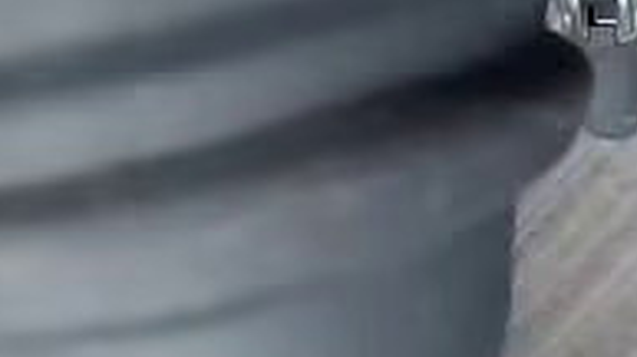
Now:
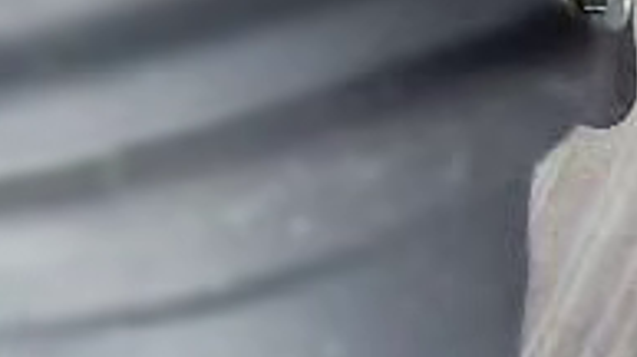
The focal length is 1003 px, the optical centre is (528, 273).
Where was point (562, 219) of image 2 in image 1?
hidden
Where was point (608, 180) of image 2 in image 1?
out of view
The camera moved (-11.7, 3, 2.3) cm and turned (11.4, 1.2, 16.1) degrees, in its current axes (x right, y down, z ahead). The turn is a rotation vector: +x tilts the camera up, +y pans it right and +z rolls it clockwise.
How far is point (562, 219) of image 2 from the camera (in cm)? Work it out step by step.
Same point in image 1: hidden, so can't triangulate
Depth by eye ≈ 59.5 cm
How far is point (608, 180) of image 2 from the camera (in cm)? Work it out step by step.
Same point in image 1: out of view, so can't triangulate
Depth by eye ≈ 58.6 cm
